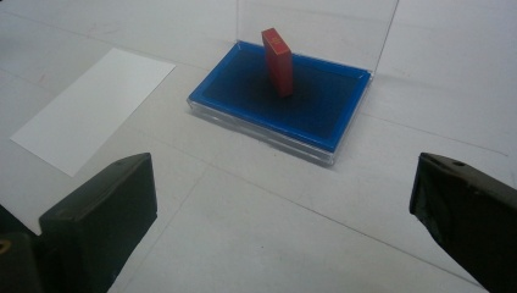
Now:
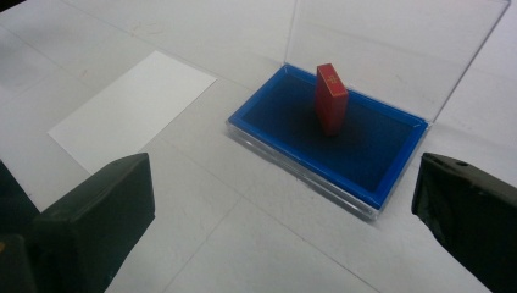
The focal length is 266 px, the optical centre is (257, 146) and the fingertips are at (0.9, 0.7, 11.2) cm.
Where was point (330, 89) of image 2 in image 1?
[274, 49]
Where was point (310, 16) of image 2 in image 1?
out of view
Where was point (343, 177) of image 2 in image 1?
[300, 130]
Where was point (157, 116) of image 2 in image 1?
[121, 107]
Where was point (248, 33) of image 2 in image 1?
[201, 21]
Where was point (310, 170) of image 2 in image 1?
[269, 129]
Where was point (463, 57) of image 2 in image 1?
[388, 15]
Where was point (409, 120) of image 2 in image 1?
[353, 73]
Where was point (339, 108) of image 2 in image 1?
[286, 66]
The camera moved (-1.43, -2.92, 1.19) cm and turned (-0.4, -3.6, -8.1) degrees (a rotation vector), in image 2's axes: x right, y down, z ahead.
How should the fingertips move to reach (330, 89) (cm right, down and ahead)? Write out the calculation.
Same point in image 1: (274, 49)
Lens distortion: small
Corrected for the turn = (274, 49) rotated by (0.4, 3.6, 8.1) degrees = (305, 51)
Parallax in y = 51 − 89 = -38 px
Pixels from centre = 51 − 146 = -95 px
Depth = (focal length × move down − pixels from centre × move ahead) / parallax = (266 × (-2.92) − (-95) × 1.19) / (-38) = (-776.72 − (-113.05)) / (-38) = -663.67 / (-38) = 17.5 cm
Right of the camera = (x − centre x) × depth / focal length = (330 − 257) × 17.5 / 266 = 4.8 cm
Down from the camera = (y − centre y) × depth / focal length = (89 − 146) × 17.5 / 266 = -3.8 cm
Offset = (right, down, depth) − fingertips = (4.8, -3.8, 17.5) − (0.9, 0.7, 11.2) = (3.9, -4.5, 6.3) cm
Between the fingers? no
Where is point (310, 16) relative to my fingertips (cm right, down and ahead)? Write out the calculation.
Same point in image 1: out of view, so can't triangulate
Depth by eye ≈ 23.8 cm
Right of the camera = (x − centre x) × depth / focal length = (310 − 257) × 23.8 / 266 = 4.7 cm
Down from the camera = (y − centre y) × depth / focal length = (16 − 146) × 23.8 / 266 = -11.6 cm
Offset = (right, down, depth) − fingertips = (4.7, -11.6, 23.8) − (0.9, 0.7, 11.2) = (3.8, -12.3, 12.6) cm
Between the fingers? no
